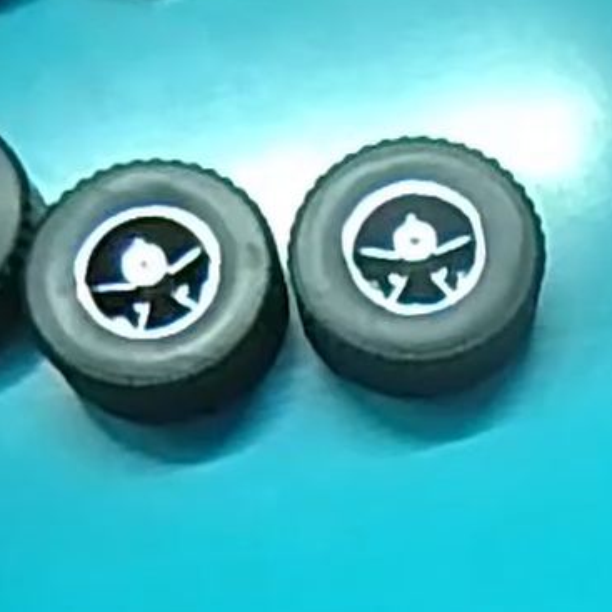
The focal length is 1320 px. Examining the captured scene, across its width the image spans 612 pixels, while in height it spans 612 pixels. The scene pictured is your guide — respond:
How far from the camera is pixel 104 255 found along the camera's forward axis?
20.4cm

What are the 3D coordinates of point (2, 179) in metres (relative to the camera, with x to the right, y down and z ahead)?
(-0.046, -0.019, 0.209)

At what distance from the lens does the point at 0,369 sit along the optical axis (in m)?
0.211

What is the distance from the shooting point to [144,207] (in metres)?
0.206

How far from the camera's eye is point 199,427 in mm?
209

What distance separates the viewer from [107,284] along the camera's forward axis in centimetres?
20.2

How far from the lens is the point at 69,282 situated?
202 mm

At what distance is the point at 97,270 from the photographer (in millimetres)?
203

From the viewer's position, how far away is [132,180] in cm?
20.7

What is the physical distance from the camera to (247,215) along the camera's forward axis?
0.203m
